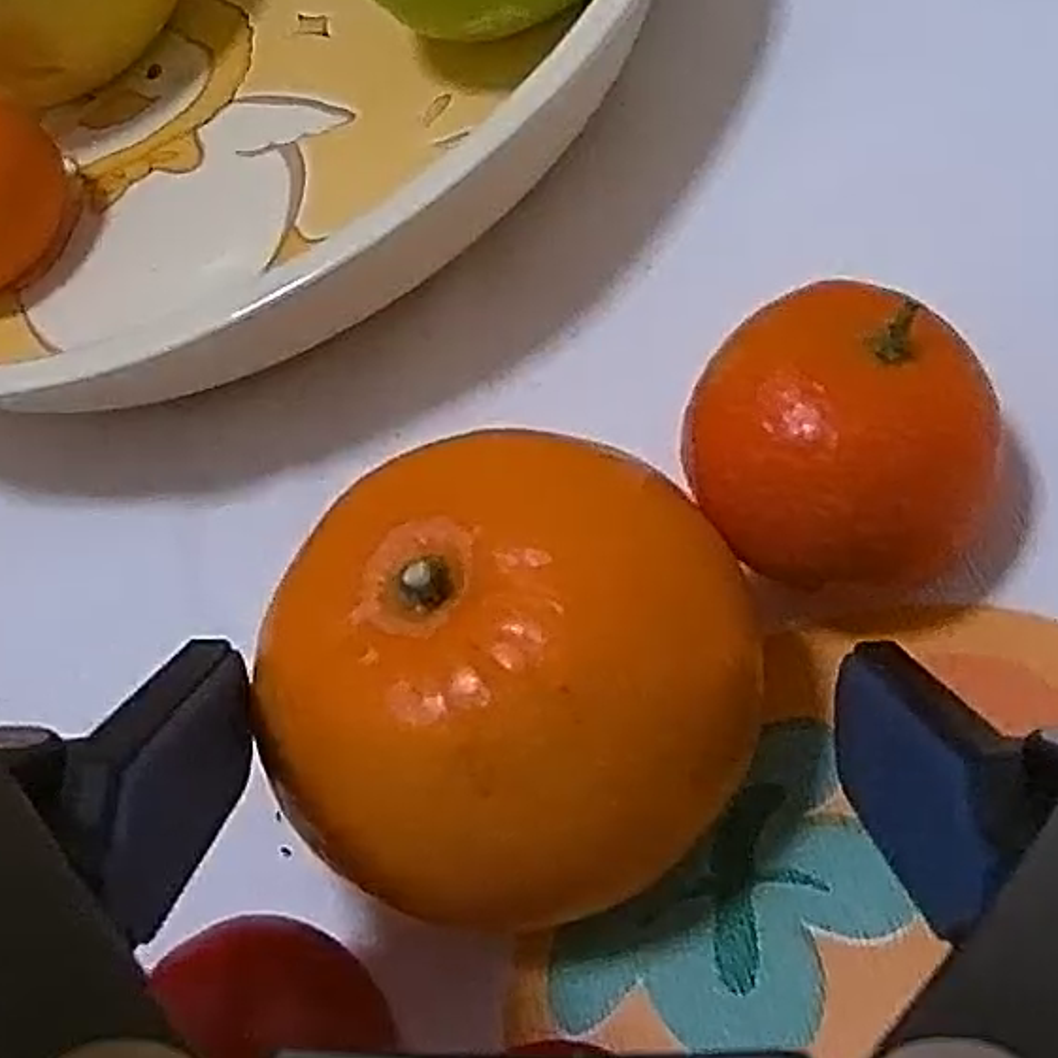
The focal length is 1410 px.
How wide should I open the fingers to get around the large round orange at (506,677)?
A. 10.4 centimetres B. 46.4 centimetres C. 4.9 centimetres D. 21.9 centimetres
C
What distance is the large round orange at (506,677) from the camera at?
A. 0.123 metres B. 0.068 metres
A
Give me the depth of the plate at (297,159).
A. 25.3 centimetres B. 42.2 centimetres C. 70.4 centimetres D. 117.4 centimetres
A
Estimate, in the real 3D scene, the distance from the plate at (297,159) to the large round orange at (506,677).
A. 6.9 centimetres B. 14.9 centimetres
B
